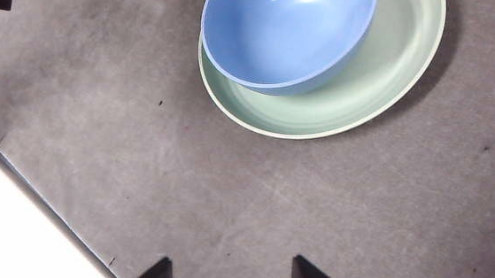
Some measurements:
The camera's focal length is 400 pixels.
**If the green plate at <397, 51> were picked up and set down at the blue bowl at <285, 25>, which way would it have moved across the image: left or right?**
Left.

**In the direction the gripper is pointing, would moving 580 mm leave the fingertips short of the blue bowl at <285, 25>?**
No.

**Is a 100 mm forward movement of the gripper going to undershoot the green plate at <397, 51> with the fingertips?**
Yes.

